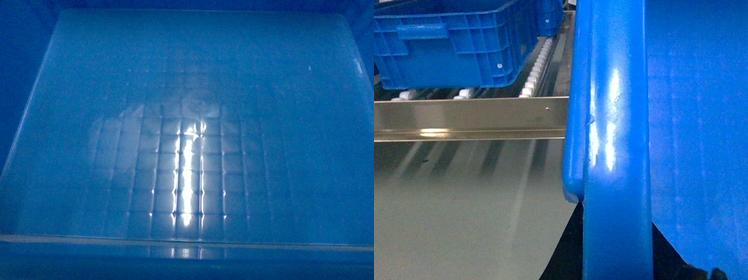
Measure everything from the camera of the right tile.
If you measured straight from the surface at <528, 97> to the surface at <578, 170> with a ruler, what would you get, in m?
0.489 metres

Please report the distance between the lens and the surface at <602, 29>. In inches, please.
3.1 inches

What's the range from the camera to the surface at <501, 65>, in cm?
65.5 centimetres

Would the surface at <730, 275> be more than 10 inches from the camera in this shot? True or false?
False

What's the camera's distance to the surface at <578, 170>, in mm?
73 millimetres

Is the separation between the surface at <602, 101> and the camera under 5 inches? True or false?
True

